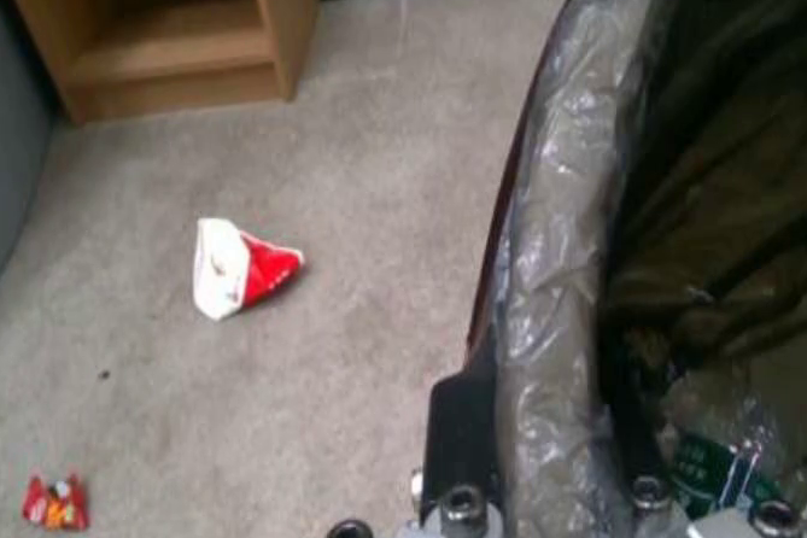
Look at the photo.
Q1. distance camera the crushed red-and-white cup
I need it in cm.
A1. 80.1 cm

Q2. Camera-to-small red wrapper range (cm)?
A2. 65.7 cm

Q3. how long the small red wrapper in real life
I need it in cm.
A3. 7.2 cm

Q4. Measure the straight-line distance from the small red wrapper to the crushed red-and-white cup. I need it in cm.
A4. 30.1 cm

